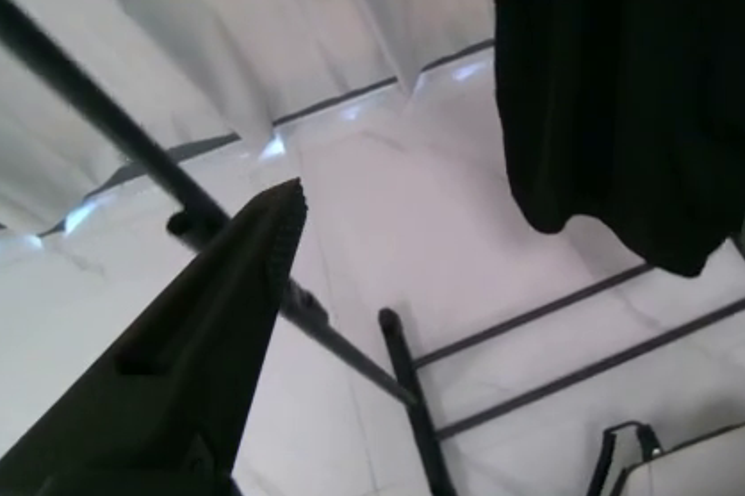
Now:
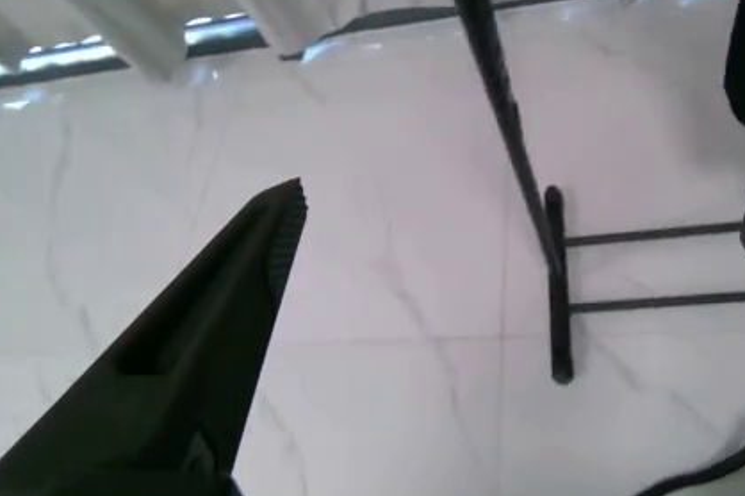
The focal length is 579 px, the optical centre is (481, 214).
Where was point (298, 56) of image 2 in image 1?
[59, 227]
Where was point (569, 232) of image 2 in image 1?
[415, 352]
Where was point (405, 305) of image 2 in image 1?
[261, 492]
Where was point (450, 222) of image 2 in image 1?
[286, 377]
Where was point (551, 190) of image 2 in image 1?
[384, 312]
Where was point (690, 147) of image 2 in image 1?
[505, 227]
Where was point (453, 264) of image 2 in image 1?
[302, 426]
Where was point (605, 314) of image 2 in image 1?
[474, 430]
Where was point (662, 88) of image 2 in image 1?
[463, 173]
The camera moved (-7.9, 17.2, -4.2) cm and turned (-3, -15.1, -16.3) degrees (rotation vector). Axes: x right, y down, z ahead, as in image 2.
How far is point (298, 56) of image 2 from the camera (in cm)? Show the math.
Same point in image 1: (59, 227)
Lens distortion: too large to triangulate
Estimated depth ≈ 169.2 cm
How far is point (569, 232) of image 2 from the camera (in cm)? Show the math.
Same point in image 1: (415, 352)
Lens distortion: small
Without the rotation = (415, 352) rotated by (3, 15.1, 16.3) degrees = (535, 318)
Shift in y = 318 - 232 = 86 px
Pixels from centre = 318 - 214 = 104 px
Depth = (focal length * move down - pixels from centre * move ahead) / shift = (579 * 17.2 - 104 * (-4.2)) / 86 = (9958.8 - (-436.8)) / 86 = 10395.6 / 86 = 120.9 cm
